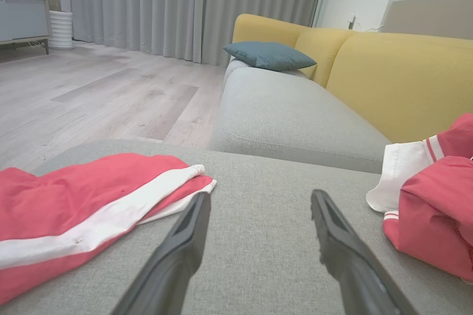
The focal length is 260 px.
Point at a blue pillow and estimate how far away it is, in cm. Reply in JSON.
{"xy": [271, 56], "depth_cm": 161.2}
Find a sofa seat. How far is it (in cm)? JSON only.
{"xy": [285, 121], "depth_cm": 70.6}
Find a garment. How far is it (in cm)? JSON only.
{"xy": [18, 227], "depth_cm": 20.2}
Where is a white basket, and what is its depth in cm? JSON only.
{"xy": [60, 41], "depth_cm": 258.4}
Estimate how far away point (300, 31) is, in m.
2.60
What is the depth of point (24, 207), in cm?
22.1
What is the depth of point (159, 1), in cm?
314.6
